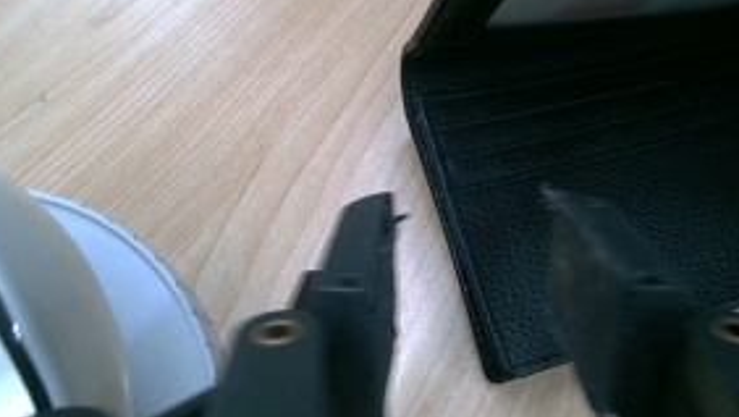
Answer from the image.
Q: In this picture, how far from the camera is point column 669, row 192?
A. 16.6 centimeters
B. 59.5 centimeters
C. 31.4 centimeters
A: A
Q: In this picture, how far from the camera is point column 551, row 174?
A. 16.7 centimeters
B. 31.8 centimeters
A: A
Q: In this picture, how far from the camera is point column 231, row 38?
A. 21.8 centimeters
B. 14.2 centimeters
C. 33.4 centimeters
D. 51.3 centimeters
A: A
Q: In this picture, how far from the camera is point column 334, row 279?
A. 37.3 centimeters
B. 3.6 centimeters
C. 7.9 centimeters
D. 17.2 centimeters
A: C
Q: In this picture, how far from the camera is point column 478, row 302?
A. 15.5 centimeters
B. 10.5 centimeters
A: A
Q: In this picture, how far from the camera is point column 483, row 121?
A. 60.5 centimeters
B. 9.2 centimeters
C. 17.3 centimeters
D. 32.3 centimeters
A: C
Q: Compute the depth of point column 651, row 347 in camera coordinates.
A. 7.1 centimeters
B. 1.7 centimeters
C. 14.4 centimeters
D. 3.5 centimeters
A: A
